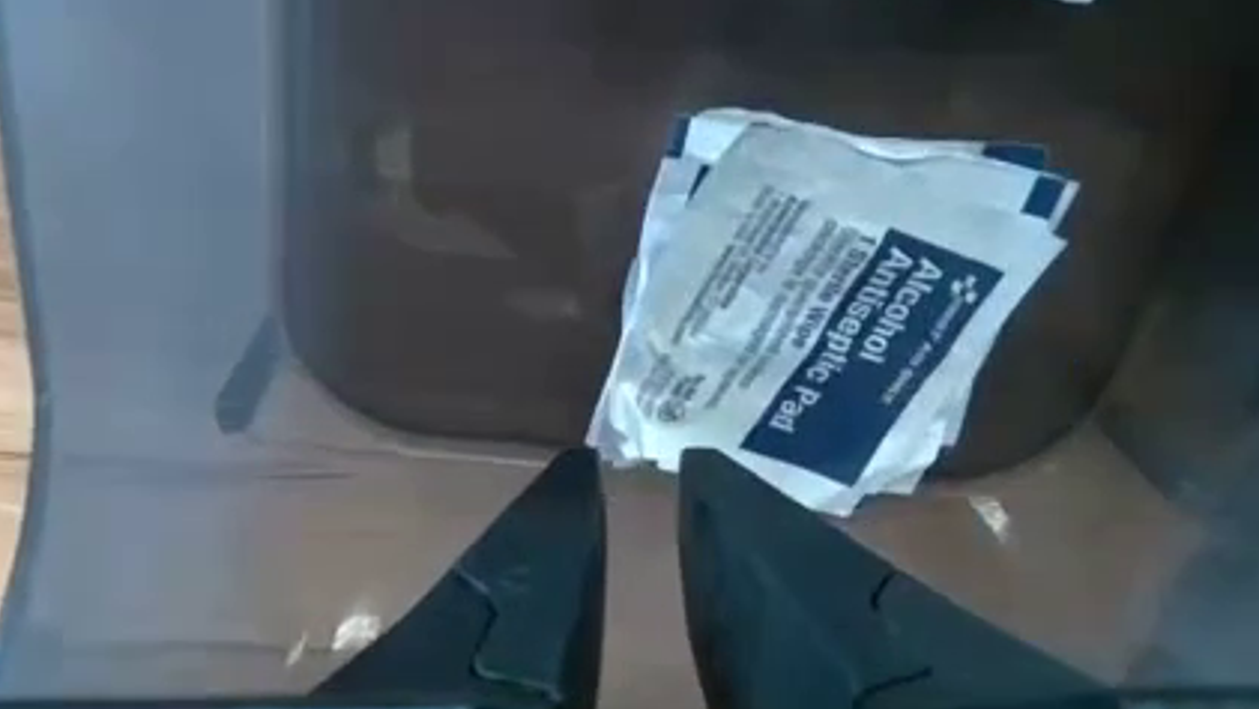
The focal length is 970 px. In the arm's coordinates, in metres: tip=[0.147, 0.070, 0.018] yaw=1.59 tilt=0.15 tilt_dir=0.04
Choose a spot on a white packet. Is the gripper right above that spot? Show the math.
White packet: at (826, 342)
Going straight down, the gripper lands at: (639, 372)
Error right in the image: about 0.025 m
Error up in the image: about 0.004 m
Image right, in the arm's axes = (cos(yaw), sin(yaw)) = (cos(1.59), sin(1.59)) = (-0.019, 1.000)
Image up, in the arm's axes = (-sin(yaw), cos(yaw)) = (-1.000, -0.019)
Move = error right * image right + error up * image up = 0.025 * (-0.019, 1.000) + 0.004 * (-1.000, -0.019) = (-0.004, 0.025) m
Goal = tip + move = (0.147, 0.070) + (-0.004, 0.025) = (0.143, 0.095) m
Distance to move = sqrt((-0.004)^2 + 0.025^2) = 0.025 m
Lined up (within 0.02 m)? 0.025 >= 0.02, so no
